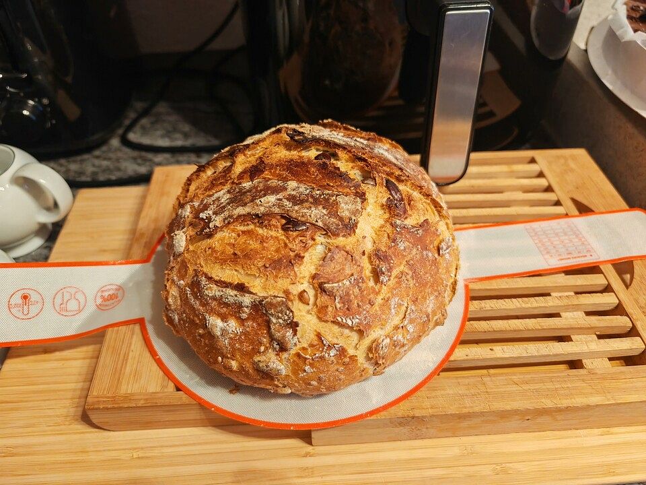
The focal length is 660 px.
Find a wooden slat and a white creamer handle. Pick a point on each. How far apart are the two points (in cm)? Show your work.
Wooden slat: at (545, 327), depth ≈ 47.9 cm
White creamer handle: at (50, 187), depth ≈ 54.2 cm
Offset across the image ≈ 39.7 cm
Depth offset = 54.2 - 47.9 = 6.3 cm
Distance = √(offset across the image² + depth offset²) = √(39.7² + 6.3²) = 40.2 cm
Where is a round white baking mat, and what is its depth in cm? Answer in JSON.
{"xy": [293, 403], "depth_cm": 42.5}
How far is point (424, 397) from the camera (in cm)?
43.9
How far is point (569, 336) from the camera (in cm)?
48.5
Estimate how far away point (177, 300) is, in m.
0.429
